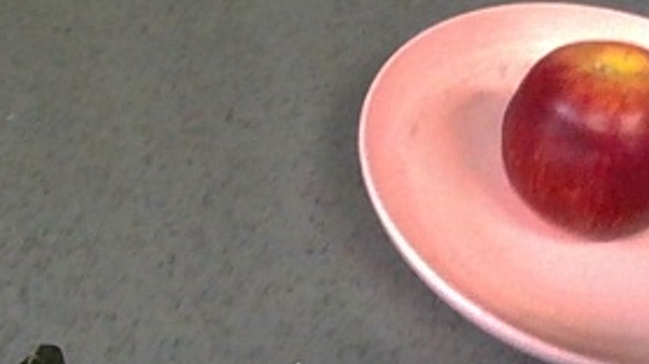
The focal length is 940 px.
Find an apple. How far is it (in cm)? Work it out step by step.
Position in the image: (598, 120)
Edge pixels: (598, 40), (598, 239)
Apparent size = 239 - 40 = 199 px
True size ~ 8.2 cm
Depth = focal length * true size / apparent size = 940 * 8.2 / 199 = 38.7 cm
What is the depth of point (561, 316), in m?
0.371
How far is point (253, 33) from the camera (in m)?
0.491
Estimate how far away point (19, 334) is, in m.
0.345
